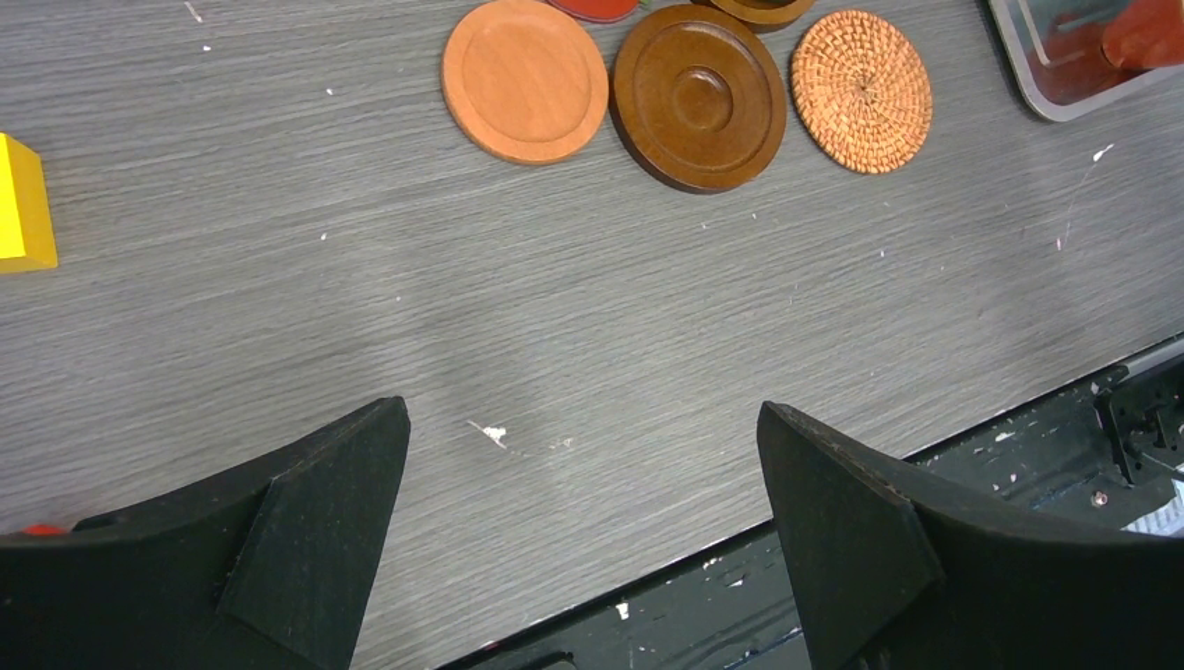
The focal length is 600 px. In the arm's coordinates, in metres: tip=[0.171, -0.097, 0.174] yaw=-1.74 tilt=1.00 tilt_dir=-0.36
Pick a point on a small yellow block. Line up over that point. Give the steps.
Small yellow block: pixel (27, 233)
Going straight down, the gripper lands at: (491, 401)
Gap right in the image ≈ -0.189 m
Gap up in the image ≈ 0.067 m
Image right, in the arm's axes = (cos(yaw), sin(yaw)) = (cos(-1.74), sin(-1.74)) = (-0.168, -0.986)
Image up, in the arm's axes = (-sin(yaw), cos(yaw)) = (0.986, -0.168)
Move = gap right × image right + gap up × image up = -0.189 × (-0.168, -0.986) + 0.067 × (0.986, -0.168) = (0.098, 0.175) m
New position = tip + move = (0.171, -0.097) + (0.098, 0.175) = (0.269, 0.078) m
Distance to move = √(0.098² + 0.175²) = 0.201 m
Lined up before moving (within 0.02 m)? 0.201 ≥ 0.02, so no
